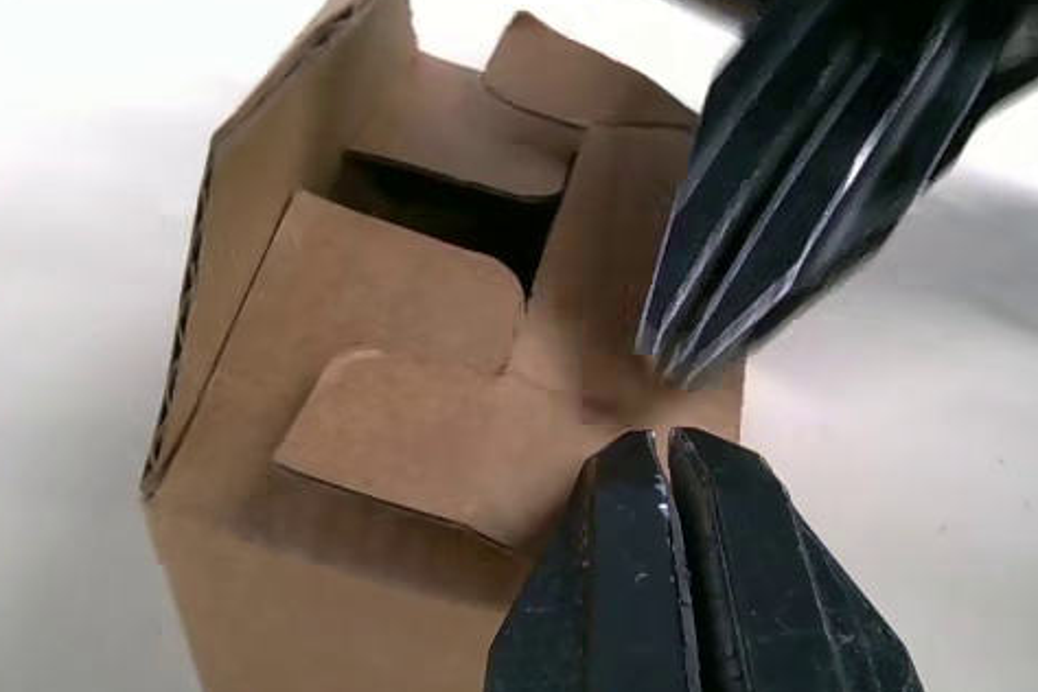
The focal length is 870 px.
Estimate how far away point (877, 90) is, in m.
0.107
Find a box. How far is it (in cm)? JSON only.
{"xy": [423, 248], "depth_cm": 10.9}
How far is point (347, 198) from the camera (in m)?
0.125
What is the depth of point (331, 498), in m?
0.088
